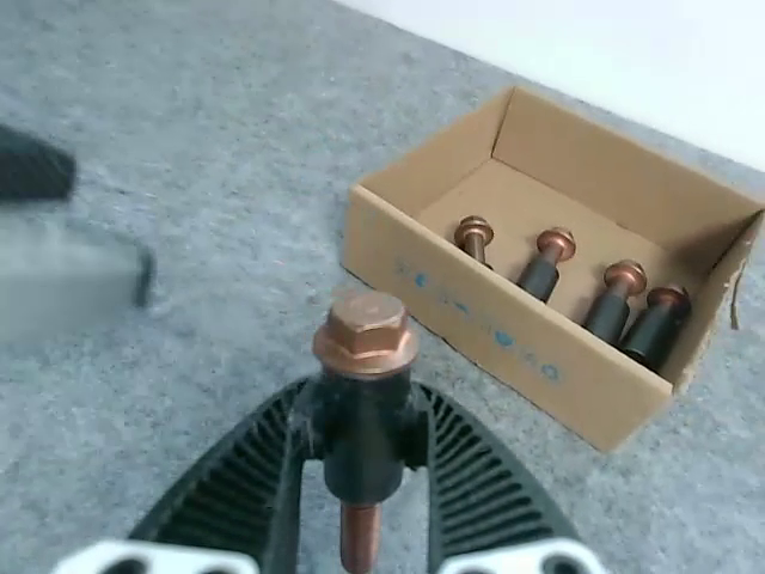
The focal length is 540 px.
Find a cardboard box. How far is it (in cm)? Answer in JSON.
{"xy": [524, 164], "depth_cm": 34.1}
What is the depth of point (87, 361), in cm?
22.3
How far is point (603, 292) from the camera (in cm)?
28.2
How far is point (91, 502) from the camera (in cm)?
18.7
